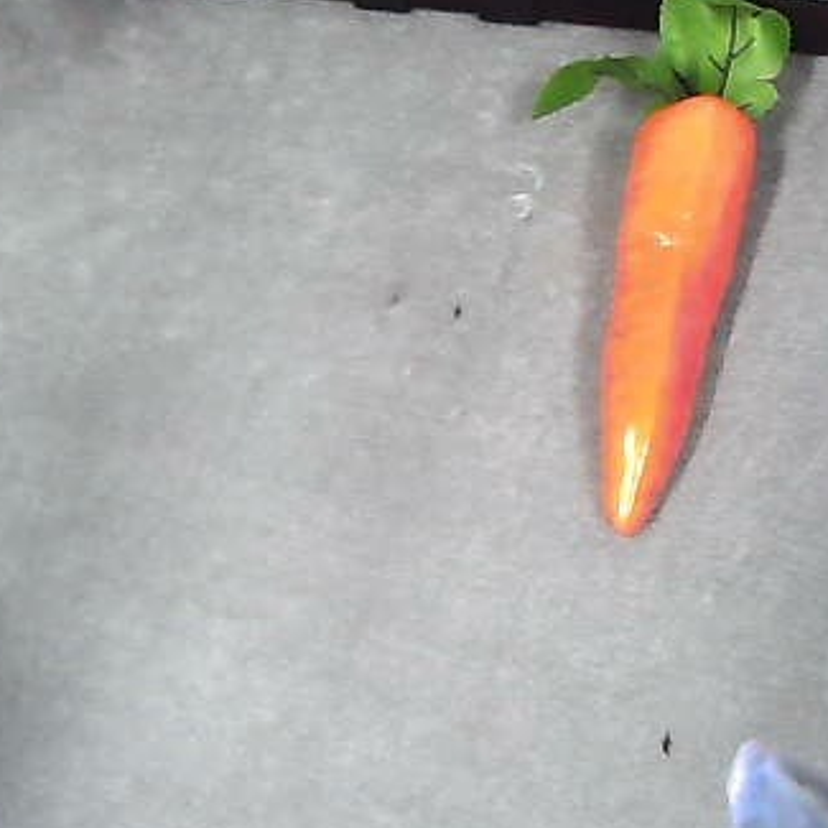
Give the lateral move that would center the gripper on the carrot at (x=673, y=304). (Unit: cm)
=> 9.9 cm to the right
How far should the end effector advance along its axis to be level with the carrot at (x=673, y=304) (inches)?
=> ~9.3 in
